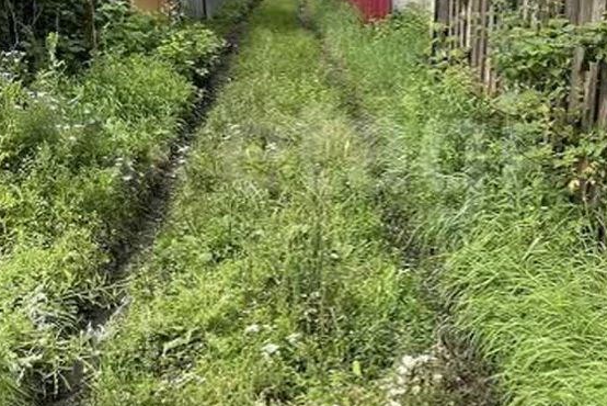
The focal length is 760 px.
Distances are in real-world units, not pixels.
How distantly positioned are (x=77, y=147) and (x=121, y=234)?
0.99 m

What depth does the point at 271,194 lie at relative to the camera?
5.36 meters

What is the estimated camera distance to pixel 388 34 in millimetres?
11134

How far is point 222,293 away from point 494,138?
1.93 m

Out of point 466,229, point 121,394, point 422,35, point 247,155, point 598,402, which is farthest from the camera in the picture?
point 422,35

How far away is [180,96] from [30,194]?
11.7ft

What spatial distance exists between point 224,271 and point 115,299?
608 millimetres

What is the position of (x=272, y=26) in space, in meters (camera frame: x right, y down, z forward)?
(-0.71, -4.02, 17.32)

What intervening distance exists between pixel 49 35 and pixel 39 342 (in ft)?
15.5

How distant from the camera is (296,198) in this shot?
5117mm

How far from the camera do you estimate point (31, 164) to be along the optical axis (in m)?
5.23

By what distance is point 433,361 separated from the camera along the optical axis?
3.30 metres

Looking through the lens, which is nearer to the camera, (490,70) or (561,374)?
(561,374)

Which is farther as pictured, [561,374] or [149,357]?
[149,357]

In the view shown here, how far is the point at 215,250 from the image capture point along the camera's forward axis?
4.60 m

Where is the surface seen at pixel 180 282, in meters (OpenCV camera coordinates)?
(-0.65, 0.42, 4.17)

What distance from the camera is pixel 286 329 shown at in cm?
360

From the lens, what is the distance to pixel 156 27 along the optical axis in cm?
1029

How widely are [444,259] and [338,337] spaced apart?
84 cm

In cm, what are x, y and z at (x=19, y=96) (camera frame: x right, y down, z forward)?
(-214, -81, 595)

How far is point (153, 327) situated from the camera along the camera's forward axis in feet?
12.2

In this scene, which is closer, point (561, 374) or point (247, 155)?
point (561, 374)

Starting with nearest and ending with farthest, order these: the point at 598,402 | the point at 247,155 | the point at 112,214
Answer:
the point at 598,402
the point at 112,214
the point at 247,155
